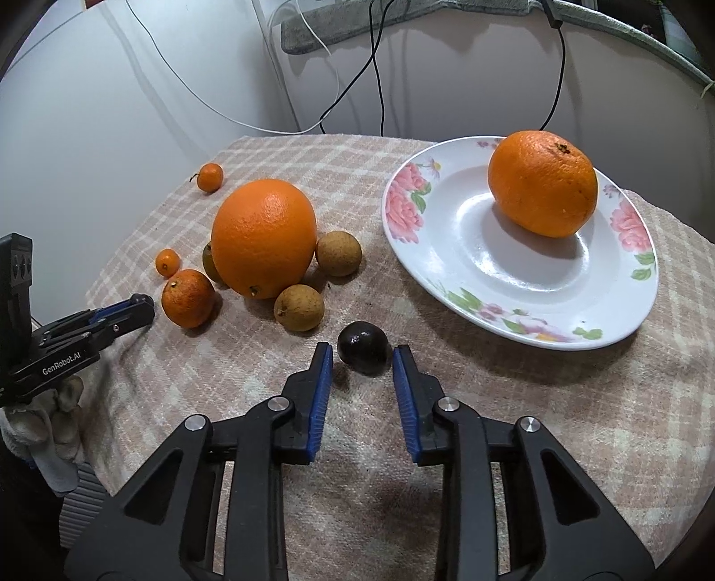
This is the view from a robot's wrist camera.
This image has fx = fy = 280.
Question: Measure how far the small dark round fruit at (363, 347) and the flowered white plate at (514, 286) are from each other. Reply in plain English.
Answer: ~8.9 cm

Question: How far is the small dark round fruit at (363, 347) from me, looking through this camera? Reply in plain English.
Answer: Maybe 11.5 cm.

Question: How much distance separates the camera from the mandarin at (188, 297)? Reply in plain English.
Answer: I'd estimate 14.7 cm.

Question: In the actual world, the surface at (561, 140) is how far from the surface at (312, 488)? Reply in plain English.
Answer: ~22.6 cm

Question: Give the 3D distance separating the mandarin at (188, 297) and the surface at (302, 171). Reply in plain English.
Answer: Looks like 17.5 cm.

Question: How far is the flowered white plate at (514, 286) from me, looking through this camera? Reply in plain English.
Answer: 13.4 cm from the camera.

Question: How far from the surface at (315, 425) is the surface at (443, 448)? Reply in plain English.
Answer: About 3.9 cm.

